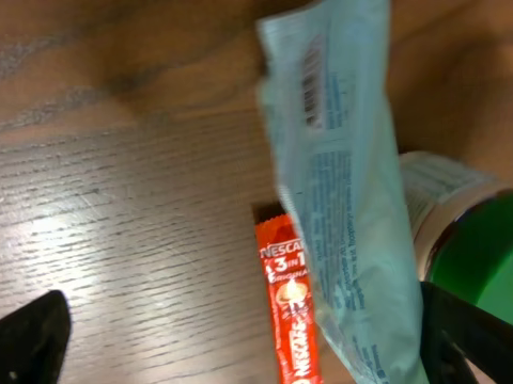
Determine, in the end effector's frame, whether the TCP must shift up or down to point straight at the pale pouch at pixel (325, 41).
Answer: up
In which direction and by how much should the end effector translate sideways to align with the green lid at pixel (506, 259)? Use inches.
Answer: right by 4
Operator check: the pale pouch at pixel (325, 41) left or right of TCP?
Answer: right
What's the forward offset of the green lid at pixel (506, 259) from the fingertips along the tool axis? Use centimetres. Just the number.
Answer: 3
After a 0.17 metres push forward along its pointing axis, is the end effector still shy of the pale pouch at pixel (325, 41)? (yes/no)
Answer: No.
